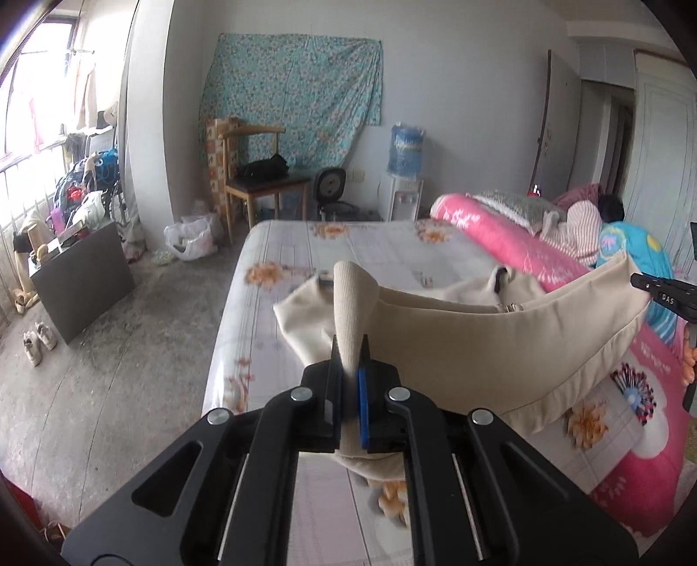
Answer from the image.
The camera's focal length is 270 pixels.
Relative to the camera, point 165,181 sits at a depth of 124.0 centimetres.
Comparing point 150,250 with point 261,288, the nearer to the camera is point 261,288.
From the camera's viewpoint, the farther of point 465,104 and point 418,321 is point 465,104.
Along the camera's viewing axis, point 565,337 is 19.6 centimetres out.
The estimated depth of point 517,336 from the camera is 19.1 centimetres.
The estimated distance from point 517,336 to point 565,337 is 7.1 centimetres.
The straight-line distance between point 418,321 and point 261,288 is 34.5 centimetres.
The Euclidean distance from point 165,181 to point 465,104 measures 229.1 centimetres.
